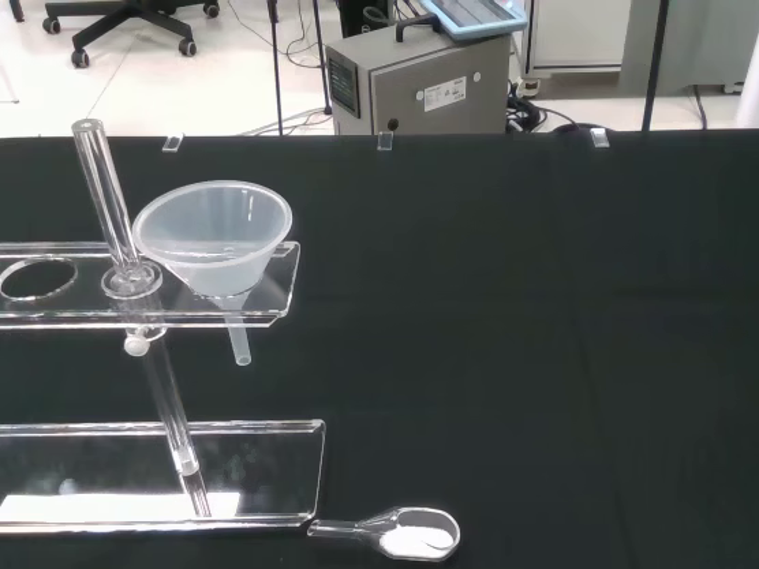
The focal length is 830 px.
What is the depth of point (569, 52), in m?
2.350
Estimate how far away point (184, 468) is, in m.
0.622
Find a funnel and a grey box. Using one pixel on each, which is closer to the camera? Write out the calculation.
Funnel: at (213, 239), depth: about 51.7 cm
Grey box: at (410, 81), depth: about 177.4 cm
Comparison: 51.7 < 177.4
Closer to the camera: funnel
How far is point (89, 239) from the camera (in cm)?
87.1
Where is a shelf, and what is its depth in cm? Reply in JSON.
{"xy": [75, 302], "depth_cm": 49.9}
